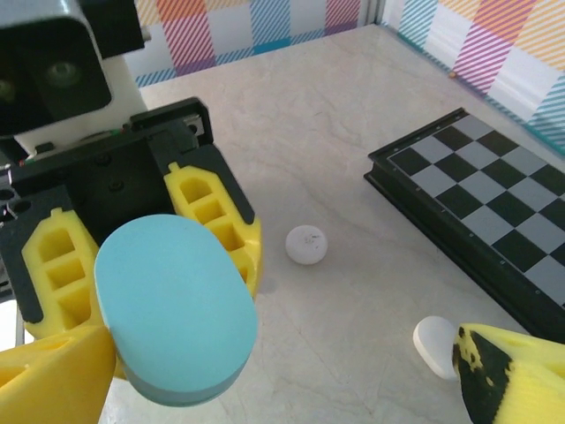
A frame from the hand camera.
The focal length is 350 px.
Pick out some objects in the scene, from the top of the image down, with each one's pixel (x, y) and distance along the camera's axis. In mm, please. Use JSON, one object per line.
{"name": "black and gray chessboard", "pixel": [490, 203], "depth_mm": 400}
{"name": "white round disc", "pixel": [306, 245], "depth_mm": 401}
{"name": "white round disc", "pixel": [433, 337], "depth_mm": 328}

